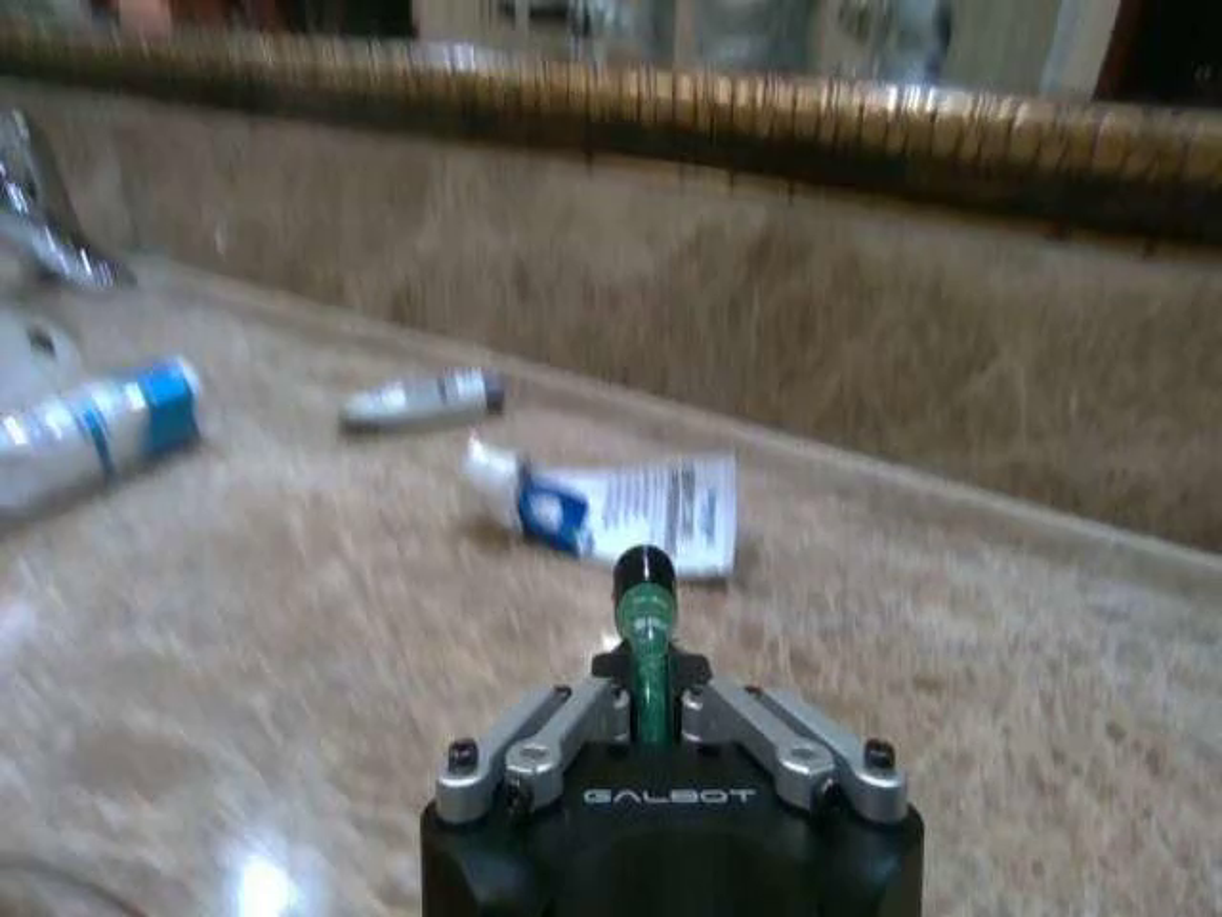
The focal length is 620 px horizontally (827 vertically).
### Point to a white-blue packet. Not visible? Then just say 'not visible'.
(631, 512)

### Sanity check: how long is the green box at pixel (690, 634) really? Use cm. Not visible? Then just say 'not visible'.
not visible

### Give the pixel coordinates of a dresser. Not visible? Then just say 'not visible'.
not visible

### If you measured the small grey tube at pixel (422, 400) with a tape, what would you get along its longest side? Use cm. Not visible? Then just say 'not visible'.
11.2cm.

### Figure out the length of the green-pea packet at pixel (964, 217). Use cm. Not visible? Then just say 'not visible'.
not visible

